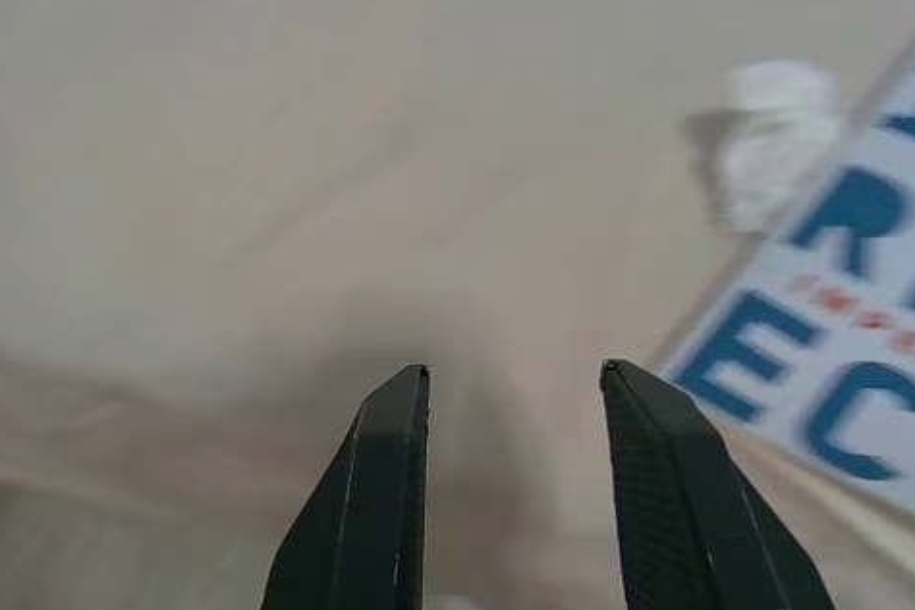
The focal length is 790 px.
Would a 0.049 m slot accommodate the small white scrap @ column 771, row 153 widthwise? Yes
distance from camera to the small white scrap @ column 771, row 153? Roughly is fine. About 26 cm
